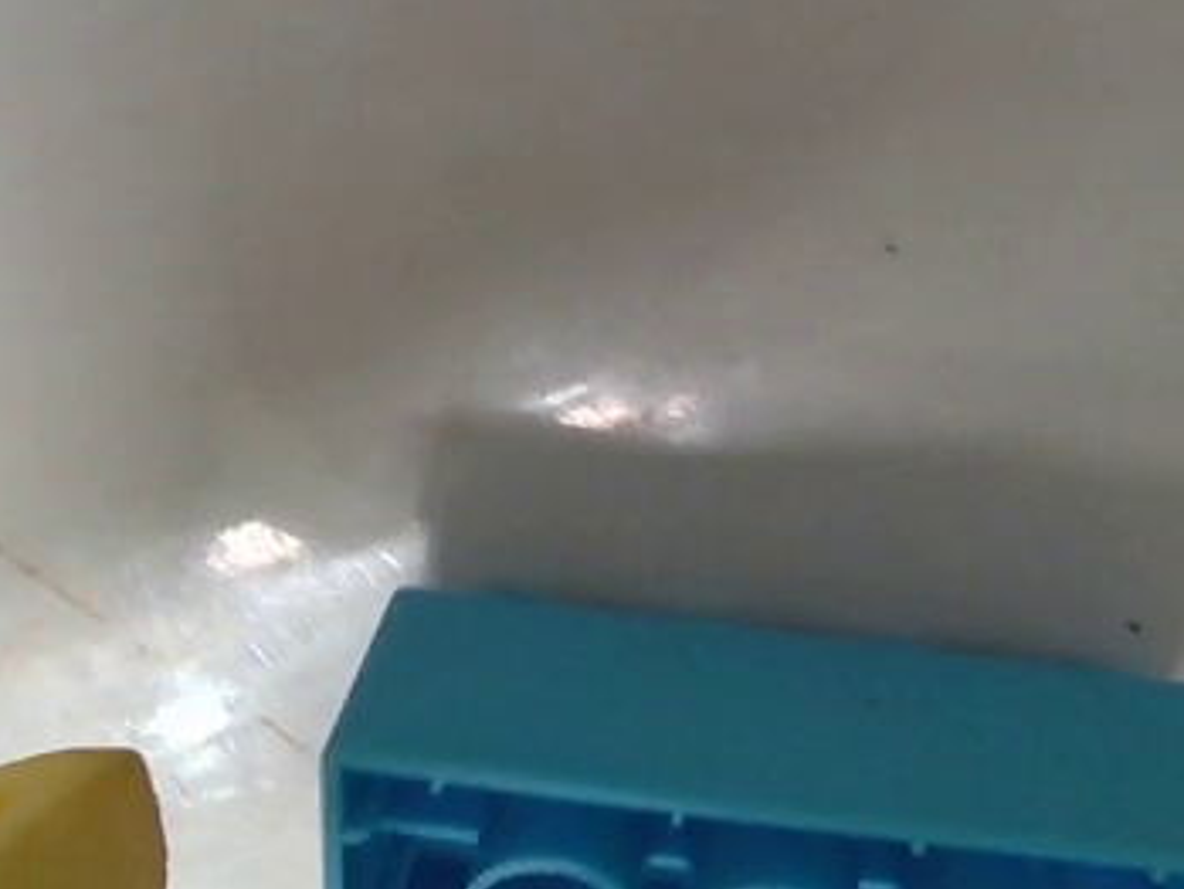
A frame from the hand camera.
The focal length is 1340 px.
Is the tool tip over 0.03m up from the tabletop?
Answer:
No
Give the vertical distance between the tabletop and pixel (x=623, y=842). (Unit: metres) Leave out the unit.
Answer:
0.020
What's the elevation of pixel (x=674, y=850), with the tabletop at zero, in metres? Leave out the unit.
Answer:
0.020
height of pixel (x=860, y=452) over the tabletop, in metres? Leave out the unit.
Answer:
0.000
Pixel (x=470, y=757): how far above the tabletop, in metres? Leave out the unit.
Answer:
0.022
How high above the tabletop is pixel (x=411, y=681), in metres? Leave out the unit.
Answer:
0.016
